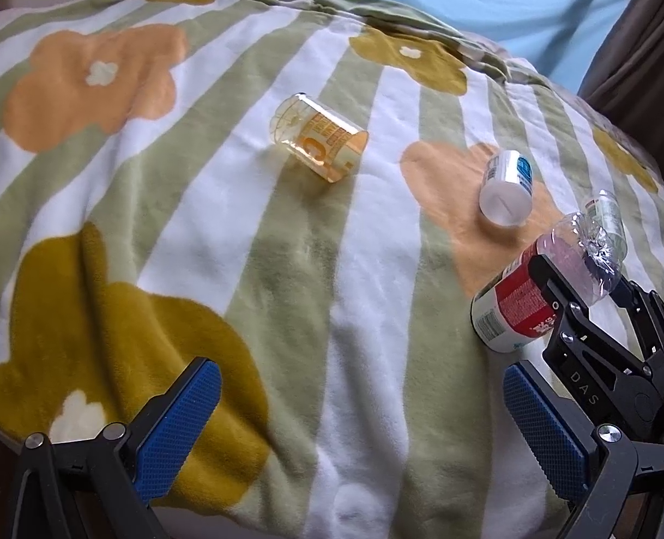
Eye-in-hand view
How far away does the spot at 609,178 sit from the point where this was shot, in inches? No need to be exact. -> 19
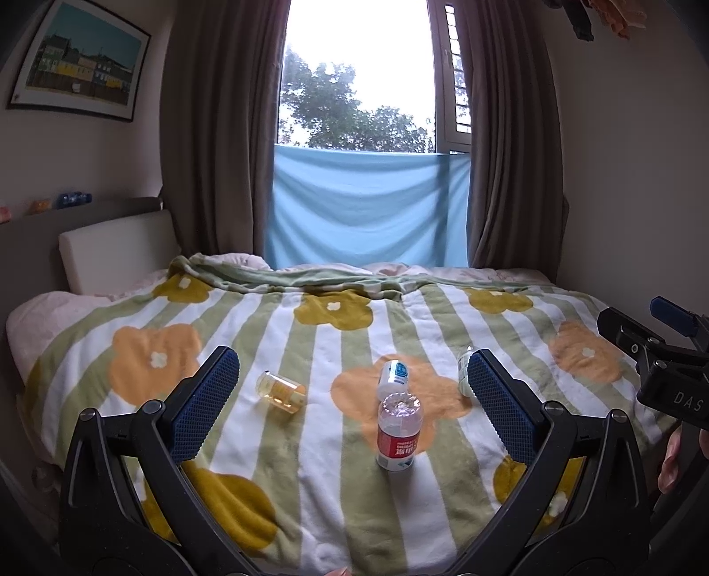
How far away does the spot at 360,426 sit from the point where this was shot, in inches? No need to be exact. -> 17
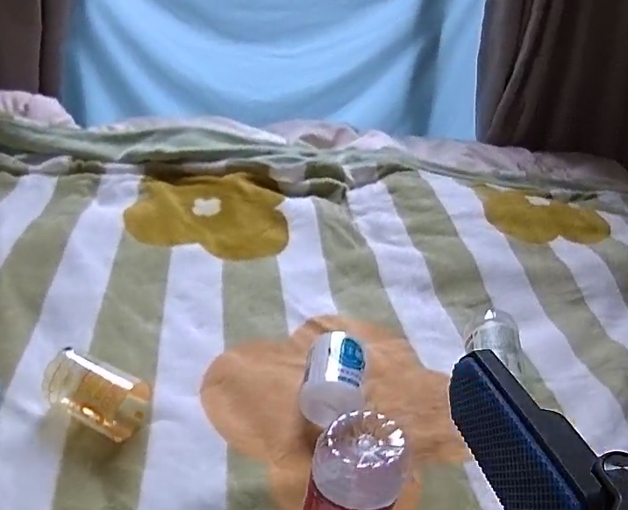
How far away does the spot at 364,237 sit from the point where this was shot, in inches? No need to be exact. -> 32
